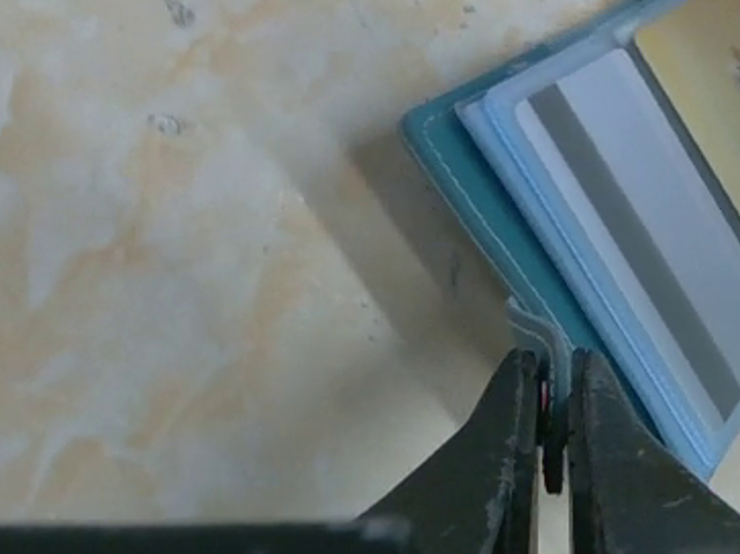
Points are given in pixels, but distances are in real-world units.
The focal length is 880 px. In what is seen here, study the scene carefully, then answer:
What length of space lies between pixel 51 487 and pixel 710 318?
0.459 feet

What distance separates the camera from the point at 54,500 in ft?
0.576

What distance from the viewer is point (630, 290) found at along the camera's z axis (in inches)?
7.21

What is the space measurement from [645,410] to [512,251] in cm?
4.4

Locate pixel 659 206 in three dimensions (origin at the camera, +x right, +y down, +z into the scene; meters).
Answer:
(0.068, -0.017, 0.198)

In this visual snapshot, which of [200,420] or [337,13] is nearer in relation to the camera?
[200,420]

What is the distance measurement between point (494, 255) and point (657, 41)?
8.6 cm

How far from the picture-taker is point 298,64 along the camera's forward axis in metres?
0.201

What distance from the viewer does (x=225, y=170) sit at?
19.3 cm

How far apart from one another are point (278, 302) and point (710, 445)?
0.097 metres

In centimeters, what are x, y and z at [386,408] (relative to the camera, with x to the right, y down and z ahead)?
(0.4, 2.8, 19.5)

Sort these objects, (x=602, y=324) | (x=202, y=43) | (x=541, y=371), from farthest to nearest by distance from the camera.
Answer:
(x=202, y=43) → (x=602, y=324) → (x=541, y=371)

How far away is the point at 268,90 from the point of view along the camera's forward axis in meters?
0.198

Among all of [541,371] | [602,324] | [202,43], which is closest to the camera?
[541,371]

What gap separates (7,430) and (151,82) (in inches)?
2.85

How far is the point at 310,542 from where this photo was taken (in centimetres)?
3.5

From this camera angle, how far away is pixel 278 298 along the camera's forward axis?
0.631 feet

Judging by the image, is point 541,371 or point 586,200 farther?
point 586,200

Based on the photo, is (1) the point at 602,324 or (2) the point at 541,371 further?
(1) the point at 602,324

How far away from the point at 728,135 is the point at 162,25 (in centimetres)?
14.0

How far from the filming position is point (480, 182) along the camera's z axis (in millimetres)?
176

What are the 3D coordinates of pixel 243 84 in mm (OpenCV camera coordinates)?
(-26, -41, 197)

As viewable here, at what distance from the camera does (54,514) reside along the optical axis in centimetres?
17.5
